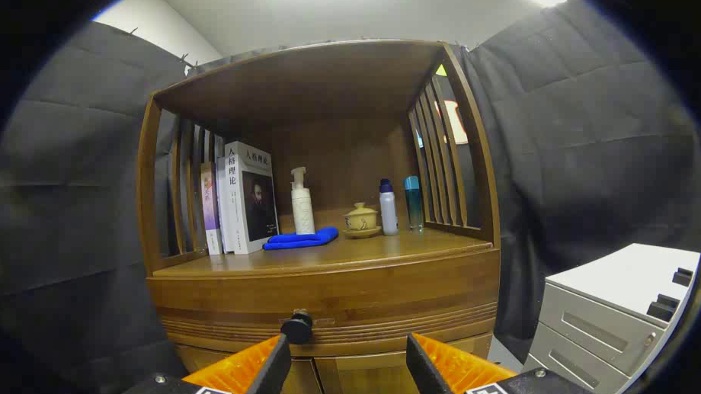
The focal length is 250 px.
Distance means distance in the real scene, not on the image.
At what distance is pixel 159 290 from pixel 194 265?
0.085 m

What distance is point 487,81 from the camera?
1079 millimetres

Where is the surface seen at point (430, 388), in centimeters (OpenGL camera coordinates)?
(3.8, -9.7, -7.6)

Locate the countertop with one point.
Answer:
(340,251)

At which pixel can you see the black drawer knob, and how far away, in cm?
(297, 326), 22.0 cm

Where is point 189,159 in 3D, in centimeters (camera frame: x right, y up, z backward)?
(-34.2, 10.6, -45.4)

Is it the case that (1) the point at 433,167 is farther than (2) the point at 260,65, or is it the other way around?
(1) the point at 433,167

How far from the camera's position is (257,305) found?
26.3cm

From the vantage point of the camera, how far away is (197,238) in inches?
17.92

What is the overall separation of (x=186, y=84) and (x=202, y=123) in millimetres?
197

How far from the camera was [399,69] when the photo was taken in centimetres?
42.2

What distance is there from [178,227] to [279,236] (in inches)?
8.39

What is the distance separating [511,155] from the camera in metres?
1.014

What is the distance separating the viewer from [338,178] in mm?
645

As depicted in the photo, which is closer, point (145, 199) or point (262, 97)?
point (145, 199)

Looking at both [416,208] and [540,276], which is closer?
[416,208]

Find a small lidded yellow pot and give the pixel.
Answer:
(361, 220)

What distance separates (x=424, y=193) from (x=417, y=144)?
150mm

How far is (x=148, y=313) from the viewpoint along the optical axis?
1.941 feet

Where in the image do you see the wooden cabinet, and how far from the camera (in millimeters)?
(324, 307), 261 millimeters

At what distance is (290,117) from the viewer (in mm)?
614

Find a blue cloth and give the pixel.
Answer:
(301, 239)

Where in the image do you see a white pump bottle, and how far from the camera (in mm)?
(301, 203), 534 mm
